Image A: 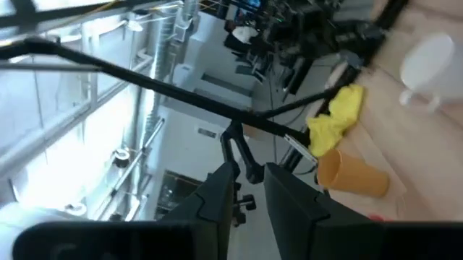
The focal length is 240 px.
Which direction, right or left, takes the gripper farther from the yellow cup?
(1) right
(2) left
(2) left
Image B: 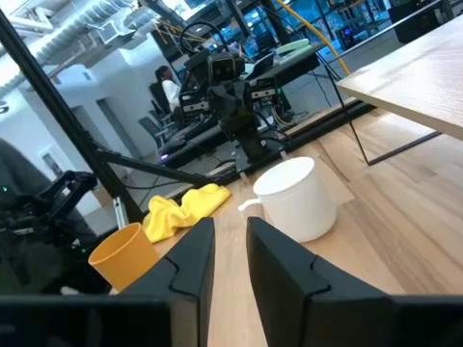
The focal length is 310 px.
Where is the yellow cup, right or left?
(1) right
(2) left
(2) left
